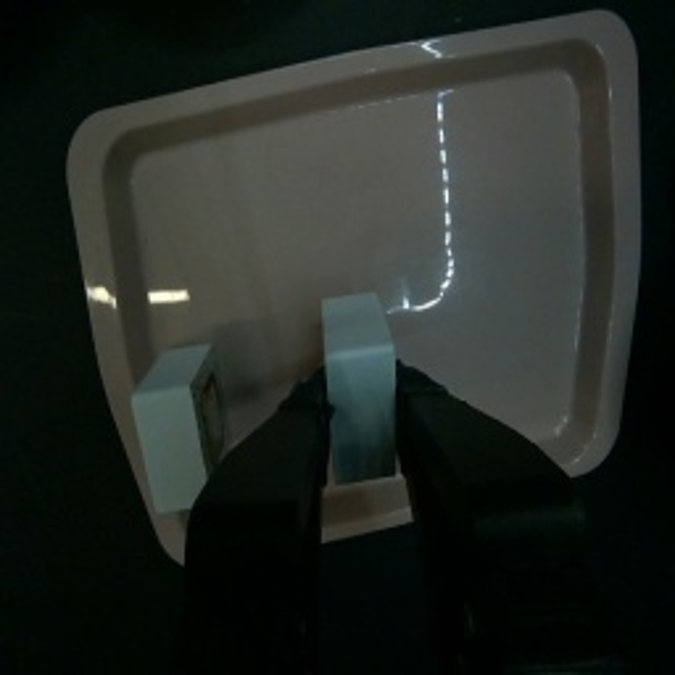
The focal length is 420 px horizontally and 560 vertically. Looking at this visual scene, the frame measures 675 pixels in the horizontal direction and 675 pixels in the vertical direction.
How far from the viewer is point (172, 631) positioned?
8.05 inches

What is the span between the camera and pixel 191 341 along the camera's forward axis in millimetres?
173
